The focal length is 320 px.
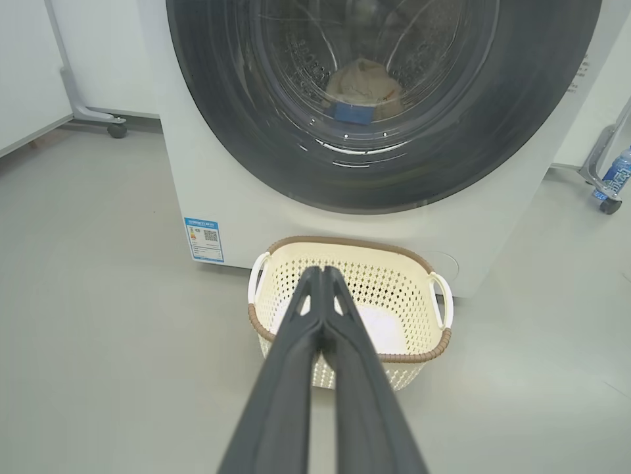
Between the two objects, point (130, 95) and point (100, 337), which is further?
point (130, 95)

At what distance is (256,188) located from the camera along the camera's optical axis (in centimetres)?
52.2

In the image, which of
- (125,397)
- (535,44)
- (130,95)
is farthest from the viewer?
(130,95)

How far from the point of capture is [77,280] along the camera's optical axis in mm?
630

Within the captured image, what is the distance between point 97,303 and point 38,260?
0.206 metres

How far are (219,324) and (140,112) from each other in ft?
2.828

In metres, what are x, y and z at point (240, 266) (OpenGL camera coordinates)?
(-0.151, -0.060, -0.649)

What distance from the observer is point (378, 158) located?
444 millimetres

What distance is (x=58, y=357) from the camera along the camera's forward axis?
50.8 centimetres

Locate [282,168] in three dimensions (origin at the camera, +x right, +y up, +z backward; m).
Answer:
(-0.047, 0.097, -0.457)

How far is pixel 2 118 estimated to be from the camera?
84.2cm

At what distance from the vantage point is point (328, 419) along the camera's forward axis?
1.461ft

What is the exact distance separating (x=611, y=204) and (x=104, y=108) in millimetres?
1697

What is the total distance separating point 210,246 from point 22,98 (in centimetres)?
80.6

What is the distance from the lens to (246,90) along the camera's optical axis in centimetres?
41.4

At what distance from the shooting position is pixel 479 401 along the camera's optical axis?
0.497m

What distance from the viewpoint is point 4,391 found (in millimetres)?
462

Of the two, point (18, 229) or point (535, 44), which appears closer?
point (535, 44)

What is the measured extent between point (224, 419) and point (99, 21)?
1.108 metres

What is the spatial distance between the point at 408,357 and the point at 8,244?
33.81 inches

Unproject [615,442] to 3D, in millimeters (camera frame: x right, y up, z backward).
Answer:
(456, -312, -458)

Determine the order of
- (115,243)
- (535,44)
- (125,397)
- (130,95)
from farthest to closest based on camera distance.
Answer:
(130,95), (115,243), (125,397), (535,44)

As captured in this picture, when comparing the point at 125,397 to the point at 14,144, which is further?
the point at 14,144
